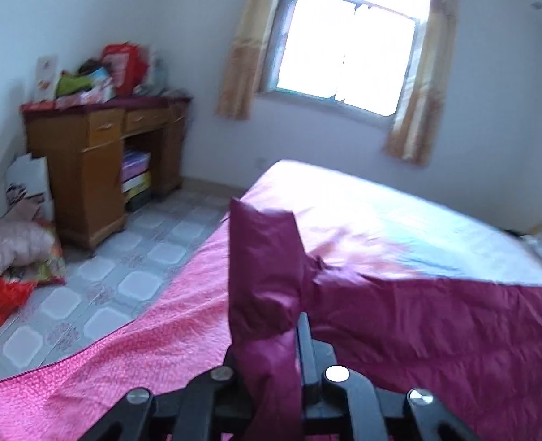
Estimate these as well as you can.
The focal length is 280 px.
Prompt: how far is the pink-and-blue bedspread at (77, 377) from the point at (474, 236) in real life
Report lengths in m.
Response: 1.232

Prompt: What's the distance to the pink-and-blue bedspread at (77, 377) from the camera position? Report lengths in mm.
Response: 205

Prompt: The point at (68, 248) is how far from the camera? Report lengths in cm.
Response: 119.1

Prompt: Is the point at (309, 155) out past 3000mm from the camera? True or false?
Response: False.

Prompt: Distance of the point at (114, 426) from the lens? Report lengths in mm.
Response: 47

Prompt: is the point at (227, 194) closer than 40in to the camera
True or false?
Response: False.

